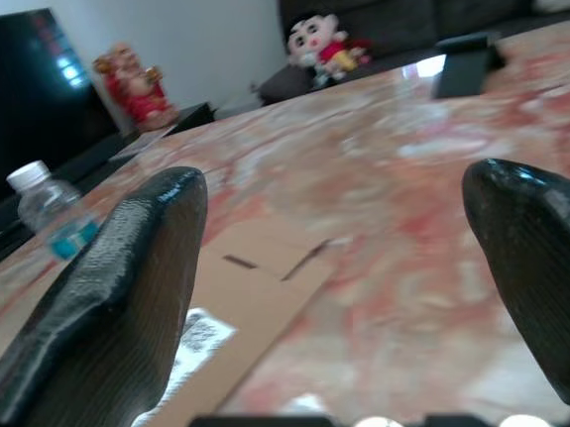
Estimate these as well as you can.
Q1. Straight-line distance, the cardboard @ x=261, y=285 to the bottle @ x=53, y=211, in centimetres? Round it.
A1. About 23 cm

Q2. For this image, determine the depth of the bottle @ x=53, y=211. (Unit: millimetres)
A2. About 392 mm

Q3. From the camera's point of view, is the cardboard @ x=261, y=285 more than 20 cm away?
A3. Yes

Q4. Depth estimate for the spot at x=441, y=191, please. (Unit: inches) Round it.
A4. About 14 in

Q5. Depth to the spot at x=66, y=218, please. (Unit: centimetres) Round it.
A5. About 40 cm

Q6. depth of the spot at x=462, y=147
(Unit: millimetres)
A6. About 406 mm

